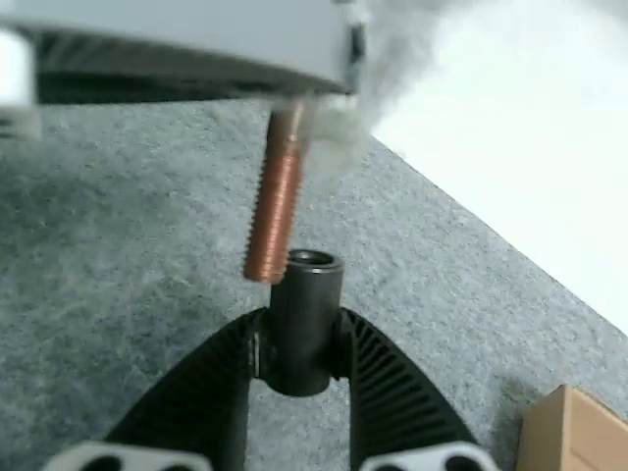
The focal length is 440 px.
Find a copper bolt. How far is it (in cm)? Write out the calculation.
Location: (282, 171)
Opposite edges: (262, 282), (293, 102)
Size in the image = sqrt((293 - 262)^2 + (282 - 102)^2) = 183 px
Real size: about 4.1 cm
Distance = focal length * real size / size in the image = 440 * 4.1 / 183 = 9.9 cm
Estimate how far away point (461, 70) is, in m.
0.42
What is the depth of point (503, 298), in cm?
37.2
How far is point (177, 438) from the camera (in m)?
0.08
